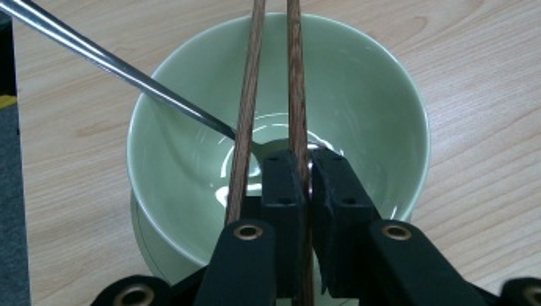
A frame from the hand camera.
the depth at the metal spoon at pixel 77,44? Spell it out. Answer: thirteen centimetres
the depth at the spot at 311,113? Spell it out. Answer: twenty centimetres
the depth at the brown chopstick at pixel 295,65? Spell it out. Answer: twelve centimetres
the depth at the pale green bowl at pixel 359,104? Spell it out. Answer: seventeen centimetres
the depth at the spot at 364,14? Spell it out. Answer: twenty-six centimetres
the depth at the spot at 267,99? Spell it out. Answer: twenty centimetres
Which is closer to where the photo was taken from, the spot at 44,170 or the spot at 295,289? Answer: the spot at 295,289
